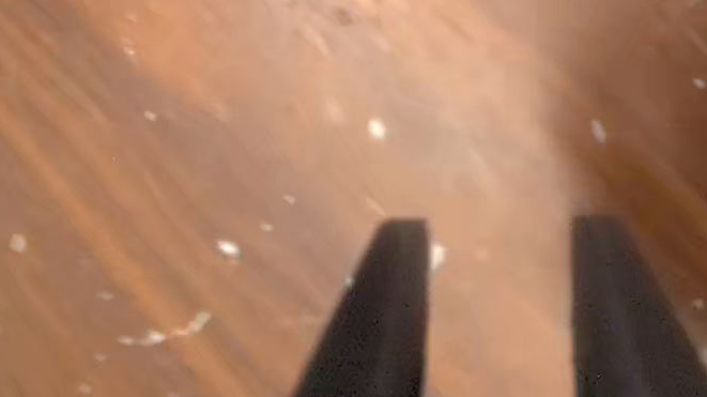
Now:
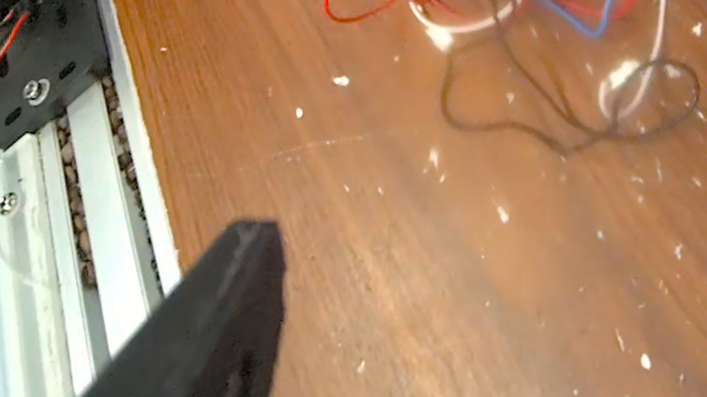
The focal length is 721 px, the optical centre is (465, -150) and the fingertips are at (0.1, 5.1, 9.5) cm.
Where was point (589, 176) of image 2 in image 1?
out of view
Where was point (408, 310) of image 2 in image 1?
[75, 177]
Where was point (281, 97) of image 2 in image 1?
out of view
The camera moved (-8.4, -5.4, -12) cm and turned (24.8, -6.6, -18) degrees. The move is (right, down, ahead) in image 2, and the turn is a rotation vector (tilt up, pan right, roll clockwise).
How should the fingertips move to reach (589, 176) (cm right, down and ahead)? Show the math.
Same point in image 1: out of view, so can't triangulate
Depth by eye ≈ 26.3 cm
Right of the camera ≈ 4.5 cm
Down from the camera ≈ 11.1 cm
Offset = (right, down, depth) - fingertips = (4.5, 11.1, 26.3) - (0.1, 5.1, 9.5) = (4.4, 6.0, 16.8) cm
If I closed now, would that point be between the fingertips? no
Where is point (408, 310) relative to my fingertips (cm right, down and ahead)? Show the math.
Same point in image 1: (75, 177)
Lens distortion: small
With the camera's turn undone = (75, 177) rotated by (-24.8, 6.6, 18) degrees = (-76, 441)
Shift in x = -76 - 408 = -484 px
Pixels from centre = -76 - 465 = -541 px
Depth = (focal length · move right - pixels from centre · move ahead) / shift = (721 · (-8.4) - (-541) · (-12)) / (-484) = (-6056.4 - 6492) / (-484) = -12548.4 / (-484) = 25.9 cm
Right of the camera ≈ -2.1 cm
Down from the camera ≈ 15.4 cm
Offset = (right, down, depth) - fingertips = (-2.1, 15.4, 25.9) - (0.1, 5.1, 9.5) = (-2.2, 10.3, 16.4) cm
If I closed now, would that point be between the fingertips? no
